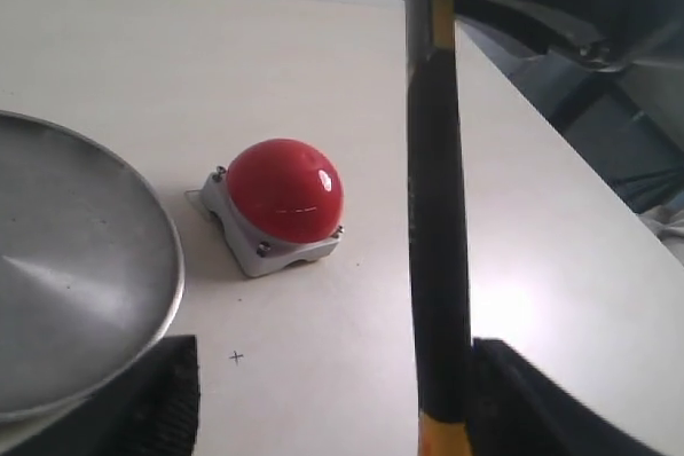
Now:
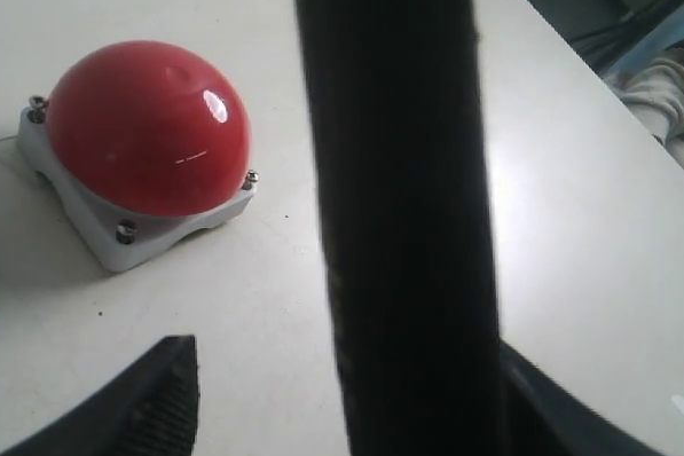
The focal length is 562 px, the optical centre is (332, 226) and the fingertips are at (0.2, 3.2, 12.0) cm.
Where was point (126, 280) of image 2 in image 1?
[256, 283]
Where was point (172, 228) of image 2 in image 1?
[288, 252]
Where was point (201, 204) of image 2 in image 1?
[308, 238]
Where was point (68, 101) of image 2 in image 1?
[240, 167]
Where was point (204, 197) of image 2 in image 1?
[311, 235]
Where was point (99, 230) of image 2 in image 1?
[246, 247]
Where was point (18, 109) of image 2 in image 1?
[207, 173]
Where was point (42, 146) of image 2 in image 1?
[219, 193]
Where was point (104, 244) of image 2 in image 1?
[248, 255]
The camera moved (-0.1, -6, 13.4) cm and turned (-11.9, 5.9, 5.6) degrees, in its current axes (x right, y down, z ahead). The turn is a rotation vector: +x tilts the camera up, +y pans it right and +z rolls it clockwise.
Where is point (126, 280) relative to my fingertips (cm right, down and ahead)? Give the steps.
Match in image 1: (256, 283)
Lens distortion: small
With the camera's turn undone = (256, 283) rotated by (11.9, -5.9, -5.6) degrees = (196, 176)
Shift in y = 176 − 280 = -104 px
Pixels from centre = 176 − 226 = -50 px
Depth = (focal length × move down − pixels from centre × move ahead) / shift = (562 × (-6) − (-50) × 13.4) / (-104) = (-3372 − (-670)) / (-104) = -2702 / (-104) = 26.0 cm
Right of the camera = (x − centre x) × depth / focal length = (126 − 332) × 26.0 / 562 = -9.5 cm
Down from the camera = (y − centre y) × depth / focal length = (280 − 226) × 26.0 / 562 = 2.5 cm
From the fingertips = (right, down, depth) − fingertips = (-9.5, 2.5, 26.0) − (0.2, 3.2, 12.0) = (-9.7, -0.7, 14.0) cm
Between the fingers? no
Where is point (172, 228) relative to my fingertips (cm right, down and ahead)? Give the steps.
Match in image 1: (288, 252)
Lens distortion: small
With the camera's turn undone = (288, 252) rotated by (11.9, -5.9, -5.6) degrees = (225, 141)
Shift in y = 141 − 228 = -87 px
Pixels from centre = 141 − 226 = -85 px
Depth = (focal length × move down − pixels from centre × move ahead) / shift = (562 × (-6) − (-85) × 13.4) / (-87) = (-3372 − (-1139)) / (-87) = -2233 / (-87) = 25.7 cm
Right of the camera = (x − centre x) × depth / focal length = (172 − 332) × 25.7 / 562 = -7.3 cm
Down from the camera = (y − centre y) × depth / focal length = (228 − 226) × 25.7 / 562 = 0.1 cm
From the fingertips = (right, down, depth) − fingertips = (-7.3, 0.1, 25.7) − (0.2, 3.2, 12.0) = (-7.5, -3.1, 13.7) cm
Between the fingers? no
